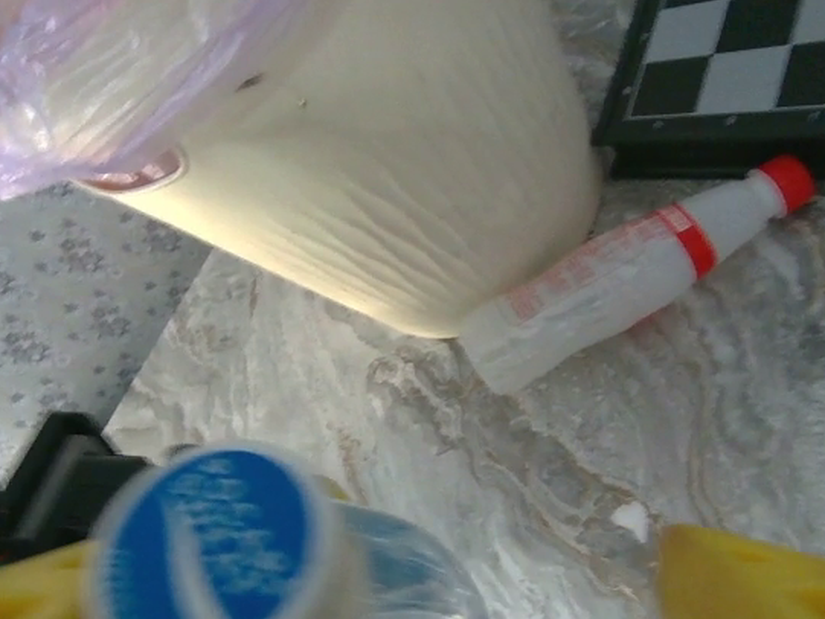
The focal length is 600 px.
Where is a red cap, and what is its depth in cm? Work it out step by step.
Position in the image: (790, 176)
Edges: (776, 157), (805, 204)
Apparent size = sqrt((805 - 776)^2 + (204 - 157)^2) = 55 px
True size ≈ 3.0 cm
Depth = focal length * true size / apparent size = 600 * 3.0 / 55 = 32.7 cm
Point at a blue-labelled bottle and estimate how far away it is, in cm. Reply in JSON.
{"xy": [197, 567], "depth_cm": 6.7}
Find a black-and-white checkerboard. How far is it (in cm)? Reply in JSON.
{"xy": [763, 61], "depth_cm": 32.9}
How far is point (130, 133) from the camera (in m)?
0.19
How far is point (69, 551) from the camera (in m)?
0.08
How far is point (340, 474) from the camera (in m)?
0.45
